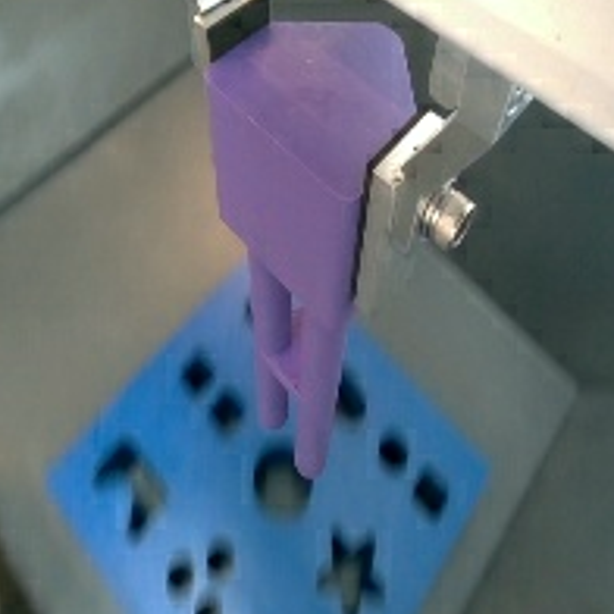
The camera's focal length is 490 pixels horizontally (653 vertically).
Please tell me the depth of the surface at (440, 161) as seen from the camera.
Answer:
4.1 in.
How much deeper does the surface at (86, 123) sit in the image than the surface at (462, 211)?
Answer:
15.9 in.
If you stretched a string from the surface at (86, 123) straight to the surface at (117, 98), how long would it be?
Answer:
1.6 in.
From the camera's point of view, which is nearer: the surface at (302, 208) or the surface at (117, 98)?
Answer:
The surface at (302, 208).
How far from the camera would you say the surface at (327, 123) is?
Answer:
4.8 in.
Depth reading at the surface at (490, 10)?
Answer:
2.9 in.
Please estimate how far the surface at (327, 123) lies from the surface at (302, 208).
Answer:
0.7 in.
